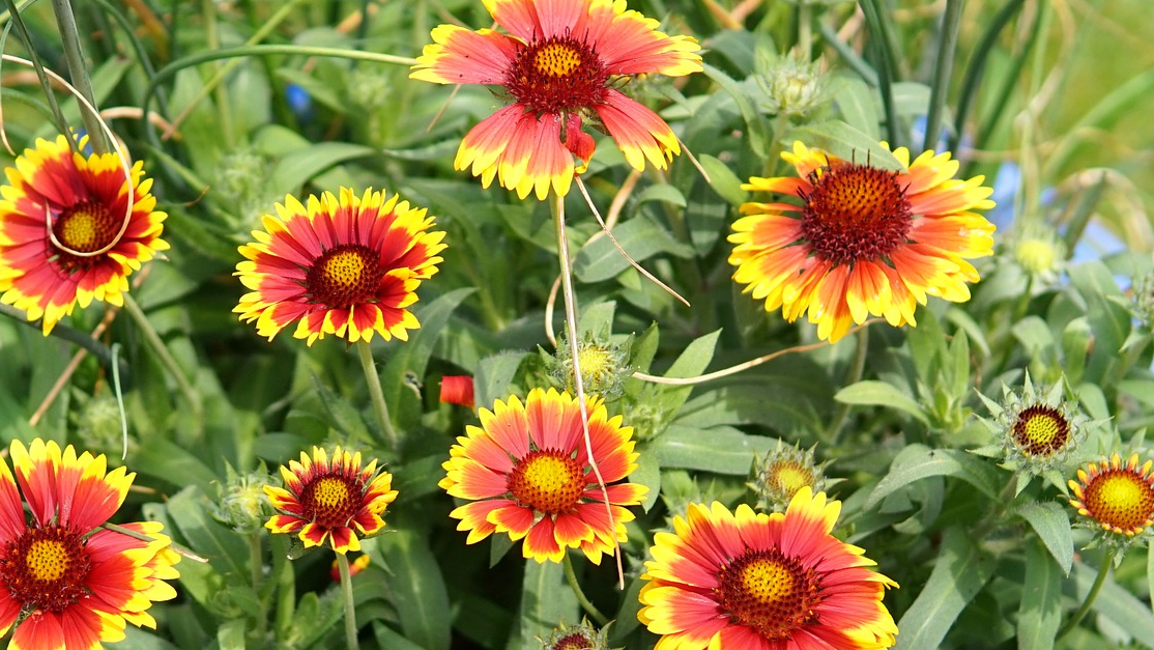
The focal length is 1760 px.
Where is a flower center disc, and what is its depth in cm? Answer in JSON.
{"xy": [855, 213], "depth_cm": 42.5}
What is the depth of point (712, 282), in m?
0.51
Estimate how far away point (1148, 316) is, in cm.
46.9
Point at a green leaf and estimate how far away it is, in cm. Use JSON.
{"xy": [936, 606], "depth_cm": 43.8}
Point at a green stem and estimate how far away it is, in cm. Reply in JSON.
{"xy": [163, 352], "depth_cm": 48.4}
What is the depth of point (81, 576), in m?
0.40
